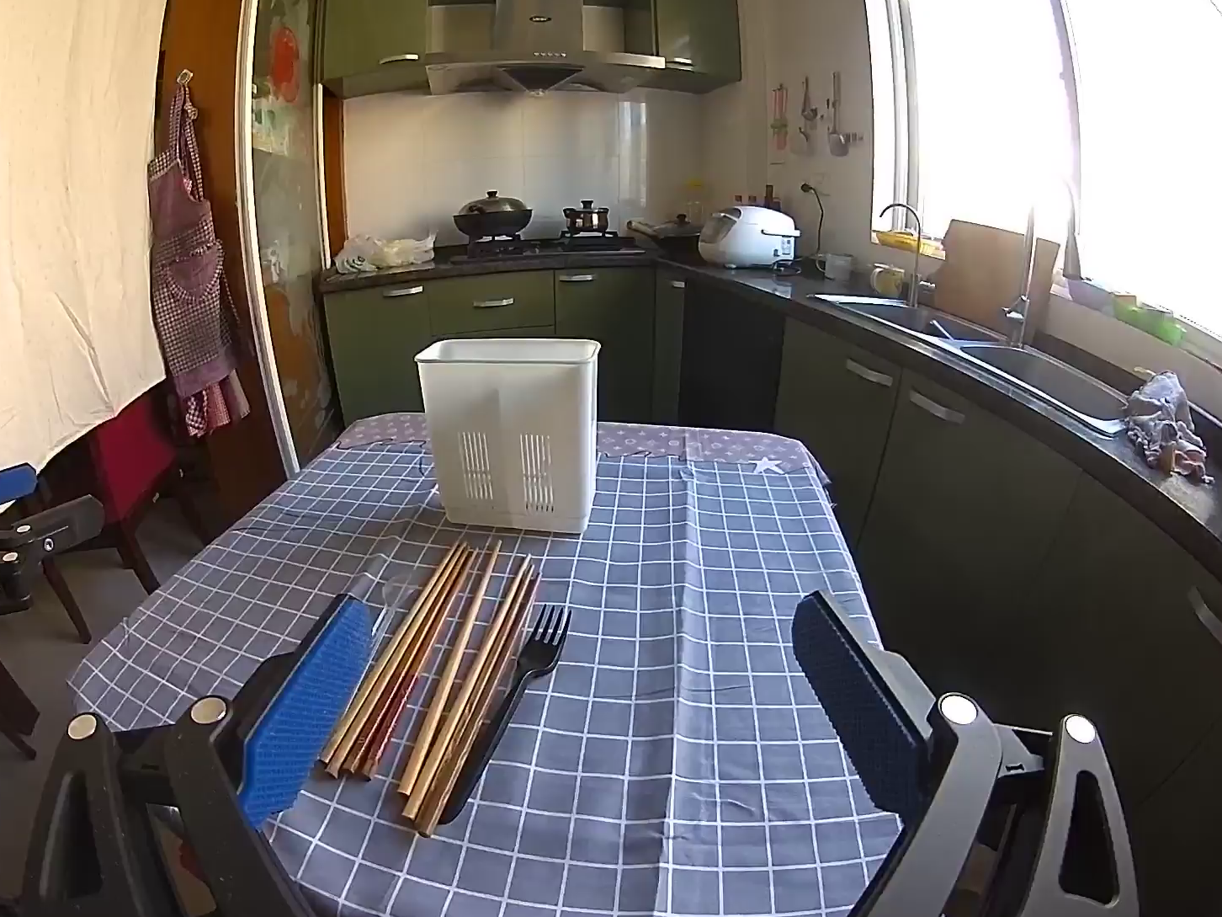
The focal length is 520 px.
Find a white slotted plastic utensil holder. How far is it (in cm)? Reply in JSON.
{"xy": [511, 434], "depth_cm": 41.0}
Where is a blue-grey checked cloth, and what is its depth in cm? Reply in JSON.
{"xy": [749, 620], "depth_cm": 34.8}
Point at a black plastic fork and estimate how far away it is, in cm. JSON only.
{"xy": [518, 695], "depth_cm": 29.2}
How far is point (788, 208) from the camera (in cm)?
175.5
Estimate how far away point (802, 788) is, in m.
0.223
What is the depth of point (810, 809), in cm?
21.0
